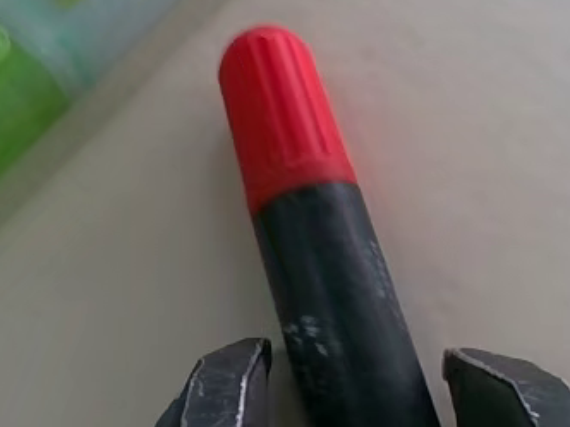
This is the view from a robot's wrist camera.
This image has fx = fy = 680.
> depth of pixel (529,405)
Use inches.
2.8 in
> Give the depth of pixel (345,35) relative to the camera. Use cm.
12.8 cm
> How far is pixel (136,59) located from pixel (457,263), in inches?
2.7 in
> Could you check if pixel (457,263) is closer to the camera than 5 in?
yes
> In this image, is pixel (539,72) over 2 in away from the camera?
yes
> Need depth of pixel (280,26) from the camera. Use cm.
12.9 cm
